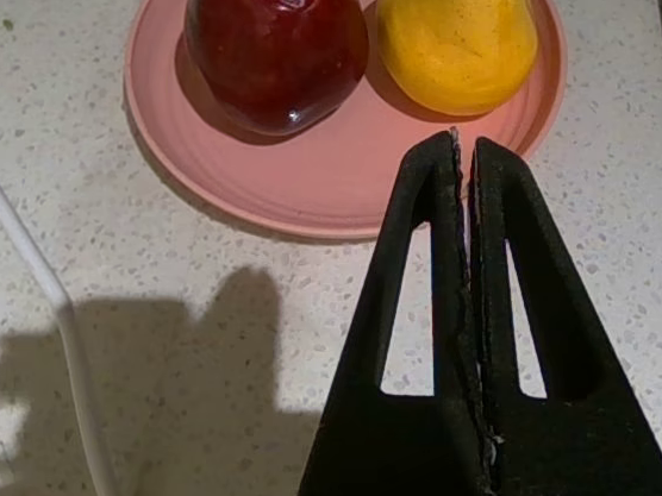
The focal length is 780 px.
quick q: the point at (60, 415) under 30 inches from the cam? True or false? True.
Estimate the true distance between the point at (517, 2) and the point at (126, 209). Measured in 3D, the distance from the point at (517, 2) to the point at (126, 209) is 7.4 inches.
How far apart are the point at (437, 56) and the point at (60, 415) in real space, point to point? In the real scene, the point at (437, 56) and the point at (60, 415) are separated by 8.1 inches, point to point.
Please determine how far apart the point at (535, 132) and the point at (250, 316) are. Measured point to point, the point at (535, 132) and the point at (250, 316) are 5.7 inches apart.
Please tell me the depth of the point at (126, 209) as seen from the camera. Looking through the camera, the point at (126, 209) is about 13.7 inches away.
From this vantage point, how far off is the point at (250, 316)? The point at (250, 316) appears at a camera distance of 12.7 inches.
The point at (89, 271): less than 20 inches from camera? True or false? True.
